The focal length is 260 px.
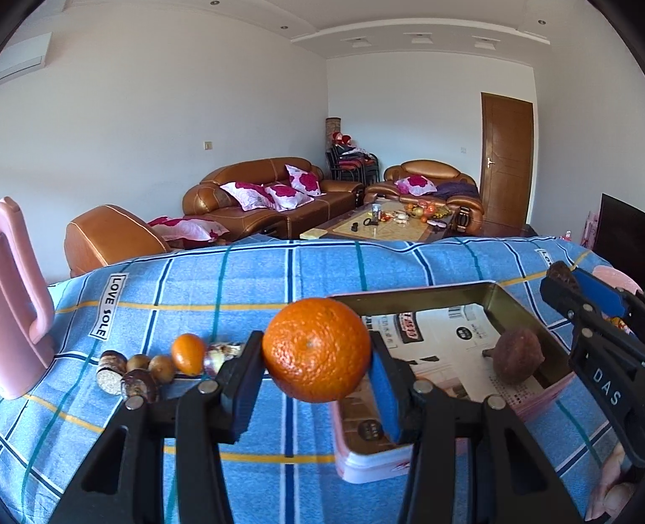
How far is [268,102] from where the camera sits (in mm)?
2840

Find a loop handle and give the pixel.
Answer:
(39, 285)

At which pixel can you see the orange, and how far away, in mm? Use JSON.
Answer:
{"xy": [317, 349], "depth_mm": 92}

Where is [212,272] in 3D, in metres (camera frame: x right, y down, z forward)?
(-0.126, 0.012, 0.278)

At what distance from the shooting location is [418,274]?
280 mm

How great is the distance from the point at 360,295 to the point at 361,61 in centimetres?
476.6

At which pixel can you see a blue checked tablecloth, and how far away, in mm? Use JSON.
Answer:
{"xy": [259, 275], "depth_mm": 279}

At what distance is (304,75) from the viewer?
128.95 inches

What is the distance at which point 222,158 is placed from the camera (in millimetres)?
2487

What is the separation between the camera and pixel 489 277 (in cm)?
28.0

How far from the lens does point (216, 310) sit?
0.253 metres

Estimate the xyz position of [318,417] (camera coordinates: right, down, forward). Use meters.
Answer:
(-0.002, 0.114, 0.165)

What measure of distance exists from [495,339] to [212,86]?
9.928 feet

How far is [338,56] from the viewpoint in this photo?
3.488 metres

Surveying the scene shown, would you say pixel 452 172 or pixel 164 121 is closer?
pixel 164 121

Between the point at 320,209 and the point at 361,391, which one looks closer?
the point at 361,391

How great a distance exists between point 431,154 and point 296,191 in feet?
7.975

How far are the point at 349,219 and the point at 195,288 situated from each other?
160.4 cm

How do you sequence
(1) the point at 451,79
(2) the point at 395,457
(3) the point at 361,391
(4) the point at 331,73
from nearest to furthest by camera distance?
(2) the point at 395,457 → (3) the point at 361,391 → (1) the point at 451,79 → (4) the point at 331,73

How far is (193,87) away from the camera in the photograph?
1.913 meters
